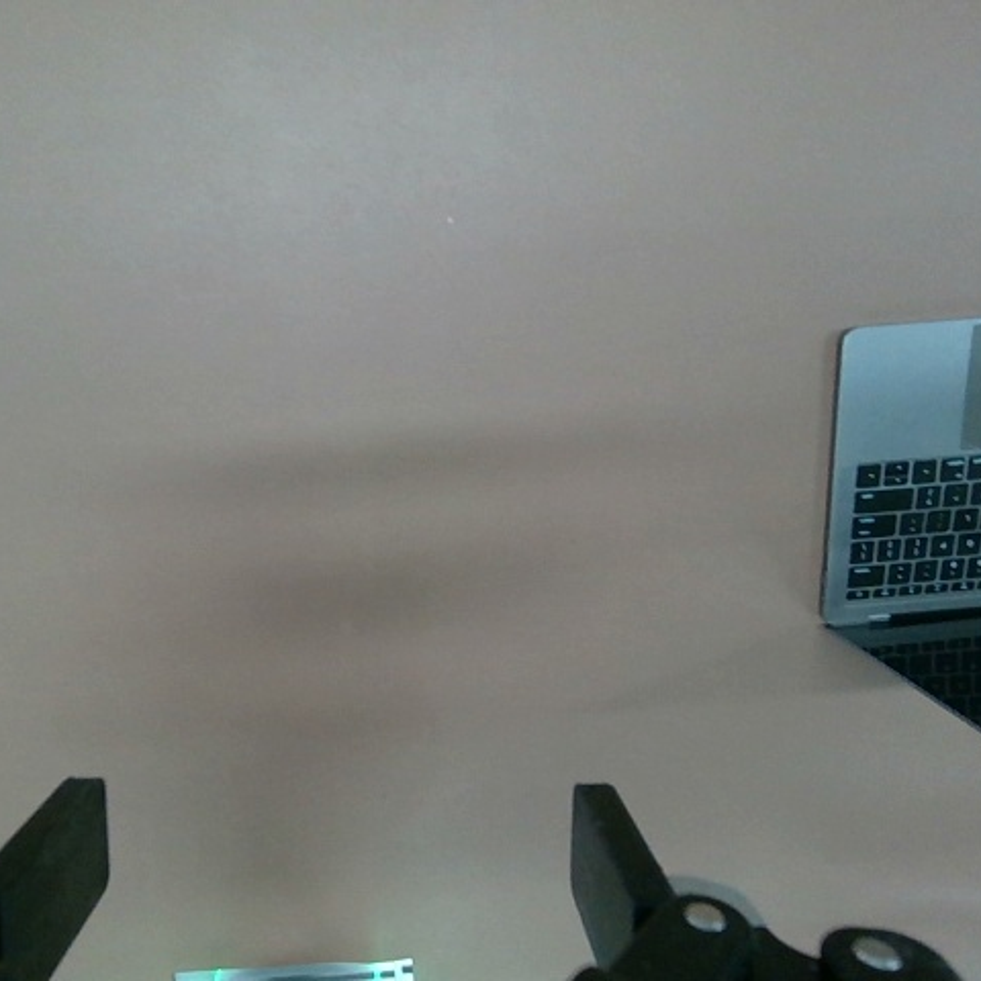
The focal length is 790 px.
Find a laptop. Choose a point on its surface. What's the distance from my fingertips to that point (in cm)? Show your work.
Where the fingertips would meet: pixel (342, 799), depth ≈ 16.4 cm
Laptop: pixel (932, 505), depth ≈ 53.9 cm
Forward = object depth − fingertip depth = 53.9 − 16.4 = 37.5 cm
Right of the fingertips ≈ 38.1 cm
Down from the fingertips ≈ -5.8 cm
Total distance = √(forward² + right² + down²) = √(37.5² + 38.1² + (-5.8)²) = 53.8 cm
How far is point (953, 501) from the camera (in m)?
0.538
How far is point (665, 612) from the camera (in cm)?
56.2
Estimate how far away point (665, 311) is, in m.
0.507
